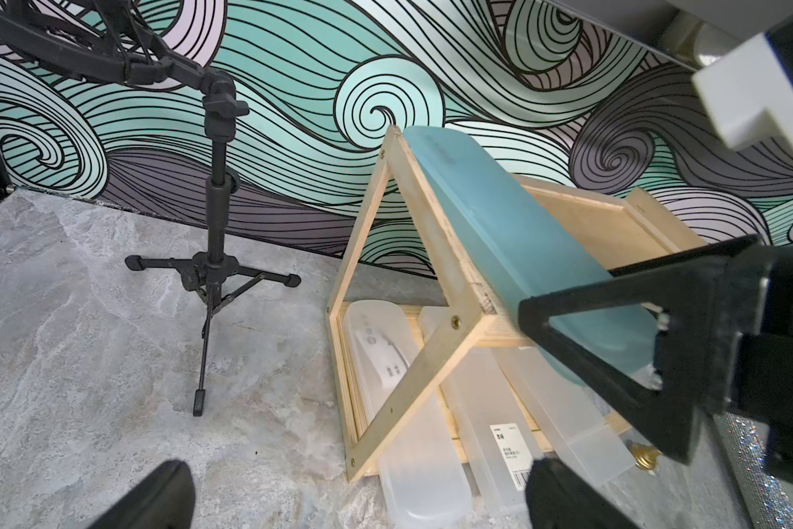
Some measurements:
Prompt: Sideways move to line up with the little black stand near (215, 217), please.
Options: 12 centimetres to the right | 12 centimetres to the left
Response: 12 centimetres to the left

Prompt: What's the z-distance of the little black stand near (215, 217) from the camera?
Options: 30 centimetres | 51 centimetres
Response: 30 centimetres

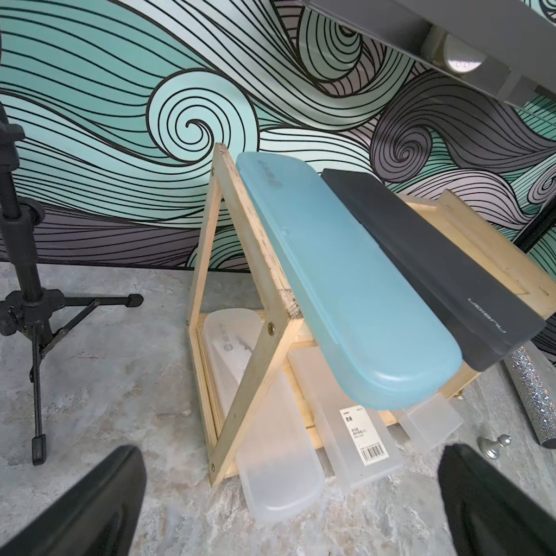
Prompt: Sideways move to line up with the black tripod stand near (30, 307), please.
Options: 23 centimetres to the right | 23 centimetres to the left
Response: 23 centimetres to the left

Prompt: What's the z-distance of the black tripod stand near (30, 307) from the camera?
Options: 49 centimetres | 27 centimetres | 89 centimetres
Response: 27 centimetres

